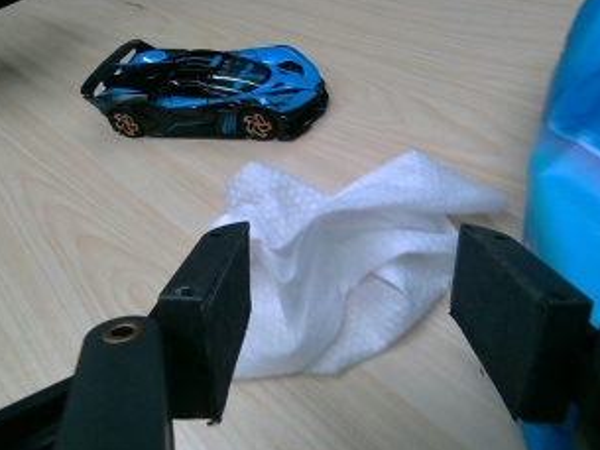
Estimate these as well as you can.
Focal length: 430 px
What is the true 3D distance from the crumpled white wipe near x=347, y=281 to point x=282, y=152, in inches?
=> Roughly 3.9 inches.
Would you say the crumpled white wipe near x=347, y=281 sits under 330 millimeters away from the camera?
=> yes
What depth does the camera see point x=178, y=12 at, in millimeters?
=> Close to 411 millimeters.
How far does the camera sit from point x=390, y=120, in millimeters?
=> About 243 millimeters from the camera.
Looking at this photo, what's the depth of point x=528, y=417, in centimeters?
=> Looks like 7.2 centimeters.
